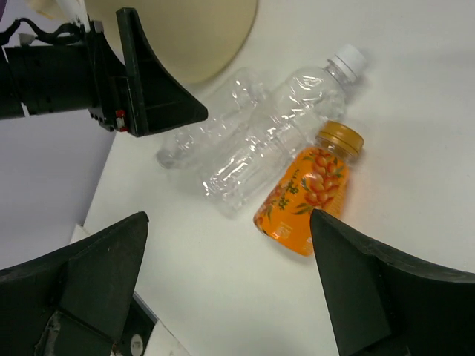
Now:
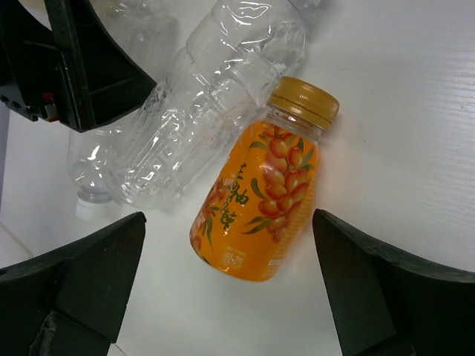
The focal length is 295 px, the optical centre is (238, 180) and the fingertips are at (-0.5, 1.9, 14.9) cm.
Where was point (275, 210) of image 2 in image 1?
[315, 200]
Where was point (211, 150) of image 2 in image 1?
[272, 171]
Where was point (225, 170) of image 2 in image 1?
[282, 180]
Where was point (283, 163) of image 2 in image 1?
[323, 170]
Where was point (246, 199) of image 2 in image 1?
[297, 190]
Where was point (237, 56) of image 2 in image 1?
[298, 107]
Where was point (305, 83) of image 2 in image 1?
[342, 125]
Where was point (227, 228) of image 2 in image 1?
[282, 209]
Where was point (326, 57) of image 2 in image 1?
[358, 114]
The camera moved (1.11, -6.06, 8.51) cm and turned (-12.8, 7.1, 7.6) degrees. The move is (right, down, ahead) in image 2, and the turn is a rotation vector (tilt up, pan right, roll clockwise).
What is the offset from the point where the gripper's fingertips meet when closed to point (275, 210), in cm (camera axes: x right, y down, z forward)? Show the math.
Match in image 1: (315, 200)
Lens distortion: small
Without the rotation = (315, 200) rotated by (12.8, -7.1, -7.6) degrees = (275, 126)
Parallax in y = 126 - 210 = -84 px
Pixels from centre = 126 - 180 = -54 px
Depth = (focal length · move down - pixels from centre · move ahead) / parallax = (295 · (-6.06) - (-54) · 8.51) / (-84) = (-1787.7 - (-459.54)) / (-84) = -1328.16 / (-84) = 15.8 cm
Right of the camera = (x - centre x) · depth / focal length = (275 - 238) · 15.8 / 295 = 2.0 cm
Down from the camera = (y - centre y) · depth / focal length = (210 - 180) · 15.8 / 295 = 1.6 cm
From the fingertips = (right, down, depth) - fingertips = (2.0, 1.6, 15.8) - (-0.5, 1.9, 14.9) = (2.5, -0.3, 0.9) cm
Between the fingers? maybe
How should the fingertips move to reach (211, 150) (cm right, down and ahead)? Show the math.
Match in image 1: (272, 171)
Lens distortion: small
Without the rotation = (272, 171) rotated by (12.8, -7.1, -7.6) degrees = (230, 102)
Parallax in y = 102 - 150 = -48 px
Pixels from centre = 102 - 180 = -78 px
Depth = (focal length · move down - pixels from centre · move ahead) / parallax = (295 · (-6.06) - (-78) · 8.51) / (-48) = (-1787.7 - (-663.78)) / (-48) = -1123.92 / (-48) = 23.4 cm
Right of the camera = (x - centre x) · depth / focal length = (211 - 238) · 23.4 / 295 = -2.1 cm
Down from the camera = (y - centre y) · depth / focal length = (150 - 180) · 23.4 / 295 = -2.4 cm
From the fingertips = (right, down, depth) - fingertips = (-2.1, -2.4, 23.4) - (-0.5, 1.9, 14.9) = (-1.6, -4.3, 8.5) cm
Between the fingers? no
